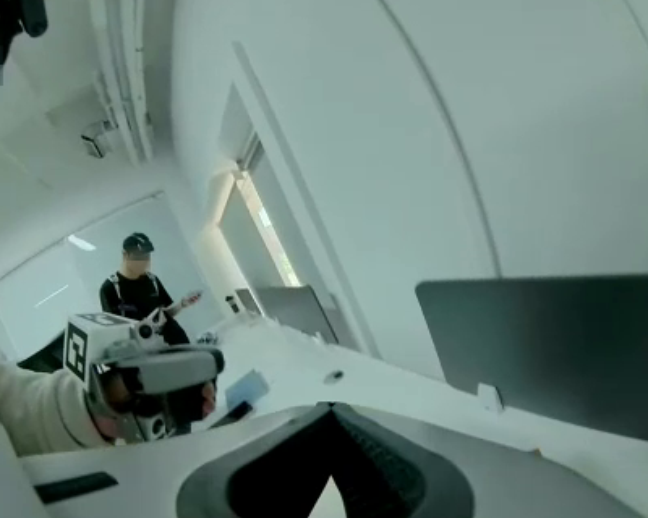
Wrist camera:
The depth of the spot at pixel (326, 379) is 688 millimetres.
In the real scene, the spot at pixel (190, 224) and the spot at pixel (413, 245) are separated by 2723 millimetres, point to point.
The distance from the camera to the spot at pixel (413, 245) is 516 millimetres.
Looking through the camera, the spot at pixel (190, 224) is about 2595 millimetres away.
From the lens, the spot at pixel (498, 295) is about 281 millimetres away.
The segment joining the spot at pixel (329, 65) and the spot at pixel (326, 379) has a length of 826 millimetres.
From the look of it, the spot at pixel (329, 65) is 474 millimetres from the camera.
